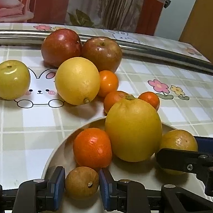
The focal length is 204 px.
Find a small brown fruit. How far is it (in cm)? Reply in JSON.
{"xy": [82, 183], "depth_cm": 13.5}
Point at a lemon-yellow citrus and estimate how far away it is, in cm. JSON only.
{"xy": [78, 80], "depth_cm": 21.8}
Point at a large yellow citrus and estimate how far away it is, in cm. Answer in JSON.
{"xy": [132, 130], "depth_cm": 16.4}
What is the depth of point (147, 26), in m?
0.731
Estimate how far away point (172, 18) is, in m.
0.944
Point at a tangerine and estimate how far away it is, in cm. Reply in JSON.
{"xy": [92, 148], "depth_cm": 15.8}
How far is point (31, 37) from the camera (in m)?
0.322
